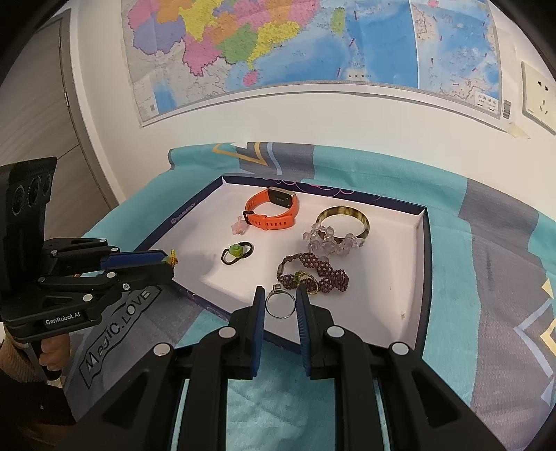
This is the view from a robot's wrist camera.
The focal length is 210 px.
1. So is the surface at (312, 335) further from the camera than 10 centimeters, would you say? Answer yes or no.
no
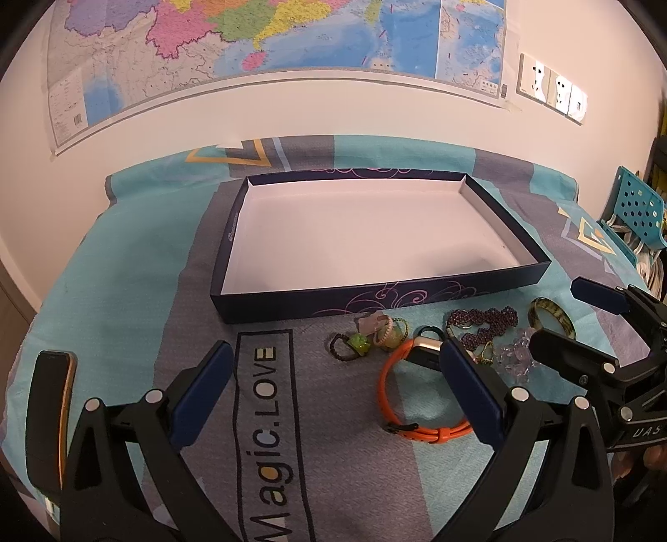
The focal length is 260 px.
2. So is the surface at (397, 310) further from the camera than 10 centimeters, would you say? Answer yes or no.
yes
